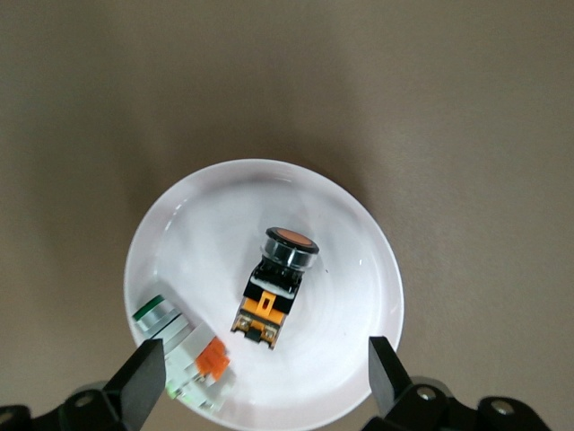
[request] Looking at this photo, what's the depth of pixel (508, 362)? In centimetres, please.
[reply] 22.3 centimetres
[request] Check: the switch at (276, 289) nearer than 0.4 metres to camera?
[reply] yes
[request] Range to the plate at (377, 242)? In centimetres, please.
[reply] 21.4 centimetres
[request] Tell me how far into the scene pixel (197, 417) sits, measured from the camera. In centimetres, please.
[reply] 26.5 centimetres
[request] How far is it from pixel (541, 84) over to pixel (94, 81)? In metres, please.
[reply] 0.286 metres
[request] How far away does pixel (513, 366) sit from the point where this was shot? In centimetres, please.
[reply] 22.3 centimetres
